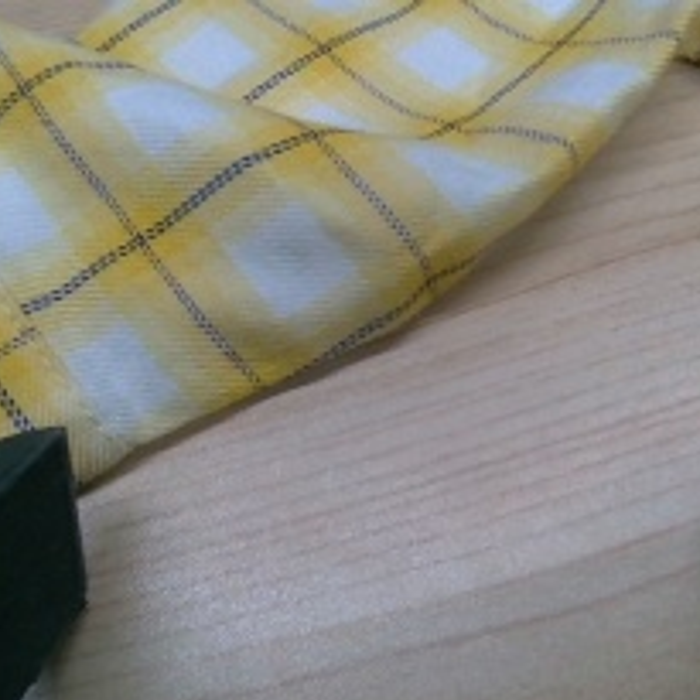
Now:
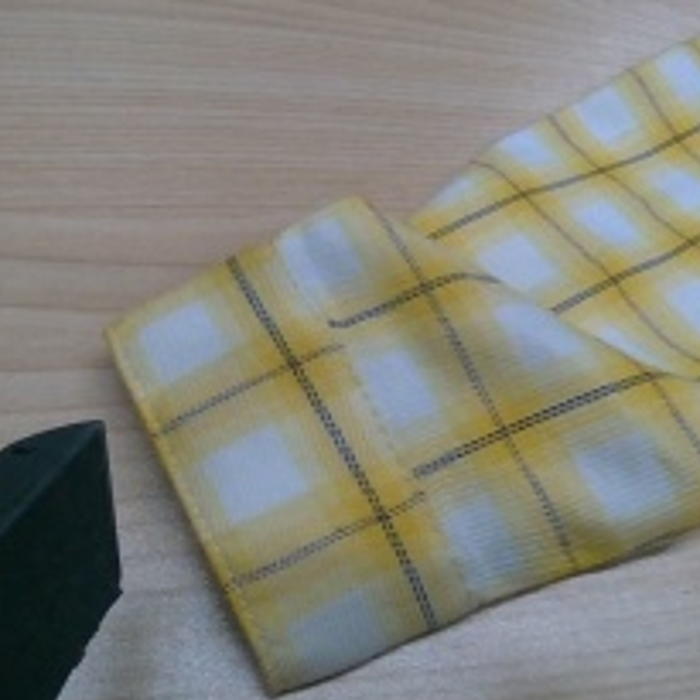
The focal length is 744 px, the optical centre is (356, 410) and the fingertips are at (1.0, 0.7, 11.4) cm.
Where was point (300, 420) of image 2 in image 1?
out of view
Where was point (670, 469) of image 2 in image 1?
[346, 240]
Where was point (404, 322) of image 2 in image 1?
[8, 137]
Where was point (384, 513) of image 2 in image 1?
out of view
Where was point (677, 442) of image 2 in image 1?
[352, 205]
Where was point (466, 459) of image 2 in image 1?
[93, 281]
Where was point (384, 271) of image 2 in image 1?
out of view
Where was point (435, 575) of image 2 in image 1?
[57, 422]
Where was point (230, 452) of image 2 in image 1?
out of view
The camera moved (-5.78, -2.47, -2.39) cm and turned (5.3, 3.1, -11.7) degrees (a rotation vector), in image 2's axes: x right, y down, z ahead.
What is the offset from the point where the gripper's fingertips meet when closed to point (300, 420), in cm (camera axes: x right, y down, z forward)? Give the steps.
Same point in image 1: out of view, so can't triangulate
Estimated depth ≈ 12.3 cm
Right of the camera = (x - centre x) * depth / focal length = (300 - 356) * 12.3 / 744 = -0.9 cm
Down from the camera = (y - centre y) * depth / focal length = (420 - 410) * 12.3 / 744 = 0.2 cm
Offset = (right, down, depth) - fingertips = (-0.9, 0.2, 12.3) - (1.0, 0.7, 11.4) = (-1.9, -0.5, 0.9) cm
If I closed now, would that point be between the fingertips? maybe
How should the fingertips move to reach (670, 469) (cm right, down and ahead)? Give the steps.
Same point in image 1: (346, 240)
Lens distortion: small
With the camera's turn undone = (346, 240) rotated by (-5.3, -3.1, 11.7) degrees = (334, 308)
Parallax in x = 334 - 670 = -336 px
Pixels from centre = 334 - 356 = -22 px
Depth = (focal length * move right - pixels from centre * move ahead) / parallax = (744 * (-5.78) - (-22) * (-2.39)) / (-336) = (-4300.32 - 52.58) / (-336) = -4352.9 / (-336) = 13.0 cm
Right of the camera = (x - centre x) * depth / focal length = (670 - 356) * 13.0 / 744 = 5.5 cm
Down from the camera = (y - centre y) * depth / focal length = (469 - 410) * 13.0 / 744 = 1.0 cm
Offset = (right, down, depth) - fingertips = (5.5, 1.0, 13.0) - (1.0, 0.7, 11.4) = (4.5, 0.3, 1.6) cm
If I closed now, would that point be between the fingertips? maybe
